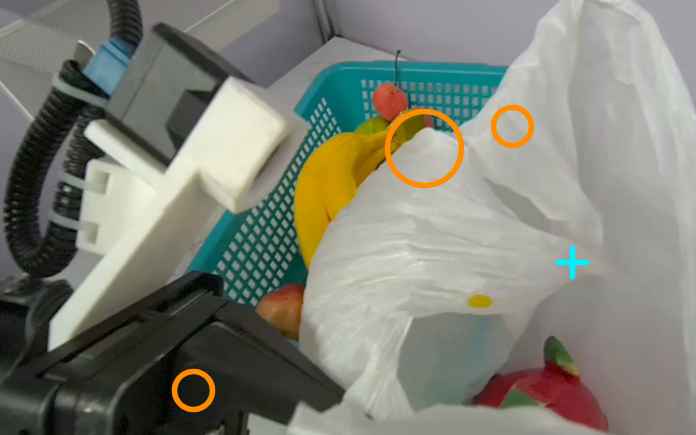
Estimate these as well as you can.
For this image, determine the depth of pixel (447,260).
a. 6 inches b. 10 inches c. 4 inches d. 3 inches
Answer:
a.
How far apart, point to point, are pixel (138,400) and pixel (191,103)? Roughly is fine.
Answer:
3 inches.
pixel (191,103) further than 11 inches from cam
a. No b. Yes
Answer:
a.
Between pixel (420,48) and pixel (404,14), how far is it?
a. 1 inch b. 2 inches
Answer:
b.
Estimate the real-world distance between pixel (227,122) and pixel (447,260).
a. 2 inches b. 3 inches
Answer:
b.
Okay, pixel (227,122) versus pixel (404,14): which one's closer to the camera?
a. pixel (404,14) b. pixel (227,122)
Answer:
b.
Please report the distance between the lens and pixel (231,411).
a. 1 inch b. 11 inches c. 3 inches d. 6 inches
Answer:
d.
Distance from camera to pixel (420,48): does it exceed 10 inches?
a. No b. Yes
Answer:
b.
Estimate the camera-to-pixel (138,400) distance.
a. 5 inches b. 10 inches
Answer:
a.
